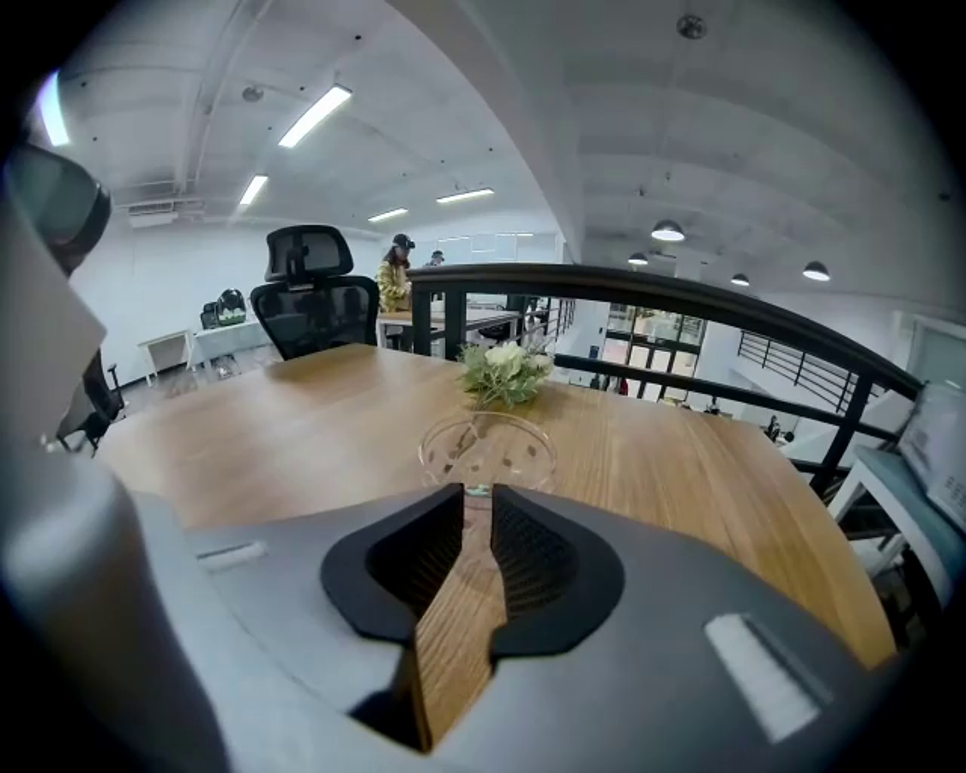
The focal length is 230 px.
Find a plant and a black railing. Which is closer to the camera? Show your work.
Plant: at (507, 372), depth ≈ 38.9 cm
Black railing: at (524, 280), depth ≈ 56.5 cm
Comparison: 38.9 < 56.5
Closer to the camera: plant
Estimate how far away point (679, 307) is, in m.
0.426
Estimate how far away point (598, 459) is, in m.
0.256
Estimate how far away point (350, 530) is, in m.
0.054
